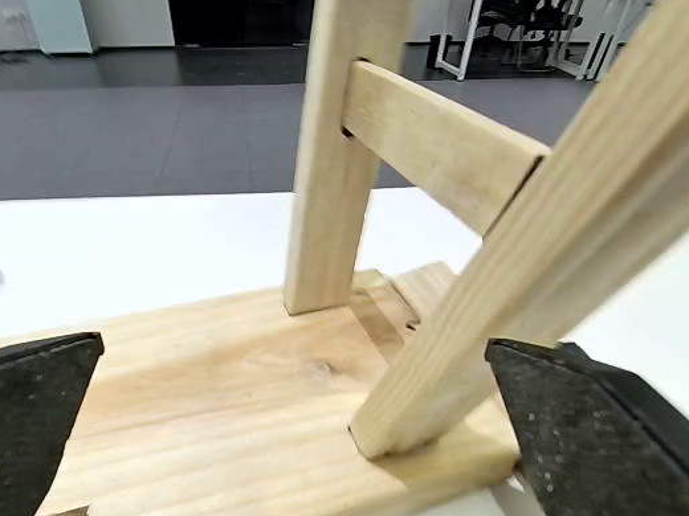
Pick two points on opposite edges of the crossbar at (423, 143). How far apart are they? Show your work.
Actual span ≈ 2.9 cm
Opposite edges: (400, 173), (456, 102)
Span in the image = √((456 − 400)² + (173 − 102)²) = 90 px
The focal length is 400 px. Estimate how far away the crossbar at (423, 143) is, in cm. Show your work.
Depth = focal length × actual span ÷ span in the image = 400 × 2.9 ÷ 90 = 12.9 cm
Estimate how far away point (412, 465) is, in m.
0.171
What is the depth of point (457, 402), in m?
0.145
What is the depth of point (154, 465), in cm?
16.8
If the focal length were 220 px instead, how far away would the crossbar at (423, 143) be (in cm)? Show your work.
Depth = focal length × actual span ÷ span in the image = 220 × 2.9 ÷ 90 = 7.1 cm
